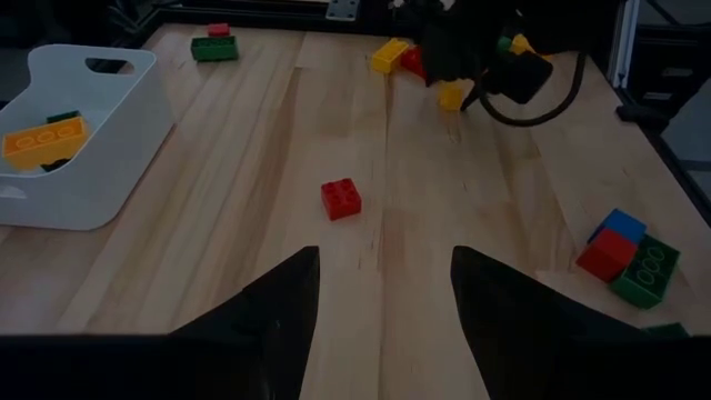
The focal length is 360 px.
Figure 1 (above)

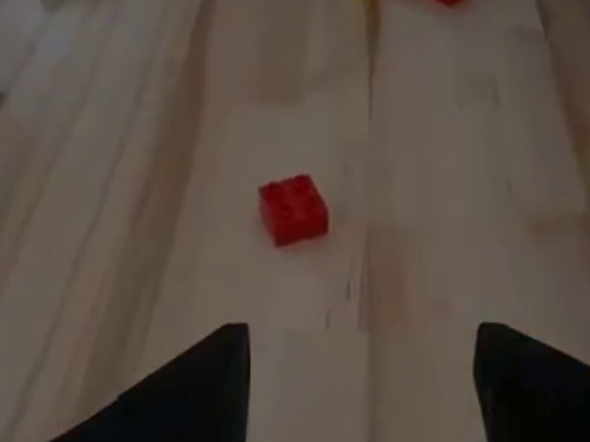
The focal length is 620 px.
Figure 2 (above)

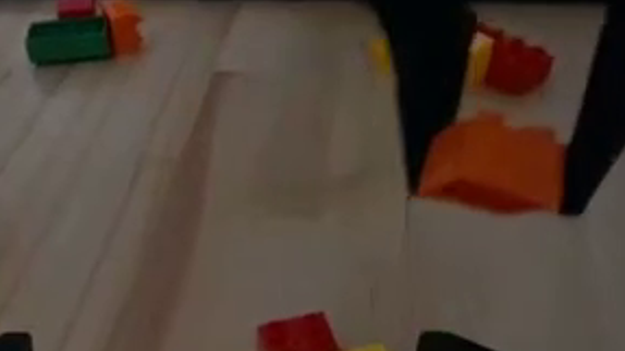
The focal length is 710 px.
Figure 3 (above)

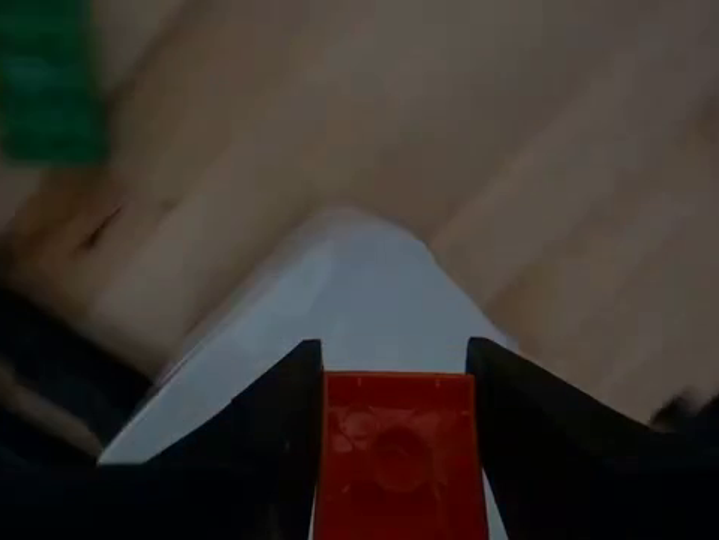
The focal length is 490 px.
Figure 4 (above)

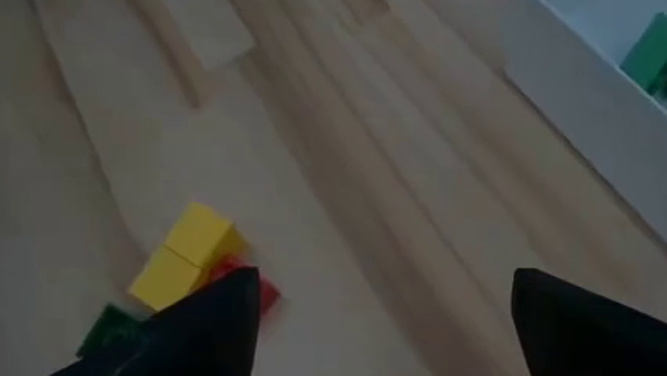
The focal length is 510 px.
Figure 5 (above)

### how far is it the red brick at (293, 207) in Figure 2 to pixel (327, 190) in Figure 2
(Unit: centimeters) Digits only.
4

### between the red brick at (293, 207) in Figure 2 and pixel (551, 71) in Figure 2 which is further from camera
pixel (551, 71) in Figure 2

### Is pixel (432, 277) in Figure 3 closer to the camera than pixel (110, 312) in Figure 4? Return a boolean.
False

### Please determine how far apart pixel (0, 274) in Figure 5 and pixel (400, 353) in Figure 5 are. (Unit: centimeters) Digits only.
25

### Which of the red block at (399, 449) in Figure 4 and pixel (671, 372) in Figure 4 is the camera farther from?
pixel (671, 372) in Figure 4

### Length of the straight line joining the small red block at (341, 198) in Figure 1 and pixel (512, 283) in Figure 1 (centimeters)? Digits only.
28

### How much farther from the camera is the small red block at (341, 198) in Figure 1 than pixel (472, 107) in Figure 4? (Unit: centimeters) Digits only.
14

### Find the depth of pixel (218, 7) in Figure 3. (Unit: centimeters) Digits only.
62

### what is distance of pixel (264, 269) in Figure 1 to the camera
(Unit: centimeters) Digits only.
32

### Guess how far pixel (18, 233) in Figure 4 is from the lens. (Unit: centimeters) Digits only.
20

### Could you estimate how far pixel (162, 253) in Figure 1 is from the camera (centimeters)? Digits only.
32

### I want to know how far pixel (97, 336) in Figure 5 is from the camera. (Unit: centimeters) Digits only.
27

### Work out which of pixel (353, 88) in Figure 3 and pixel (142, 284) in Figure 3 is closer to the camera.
pixel (142, 284) in Figure 3

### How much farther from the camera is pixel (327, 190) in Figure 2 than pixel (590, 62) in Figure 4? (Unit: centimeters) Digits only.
17

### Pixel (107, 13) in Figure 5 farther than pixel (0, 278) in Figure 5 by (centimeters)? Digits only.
9

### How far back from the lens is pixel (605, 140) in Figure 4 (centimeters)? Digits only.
23

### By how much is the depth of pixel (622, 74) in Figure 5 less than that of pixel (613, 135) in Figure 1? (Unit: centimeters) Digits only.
23

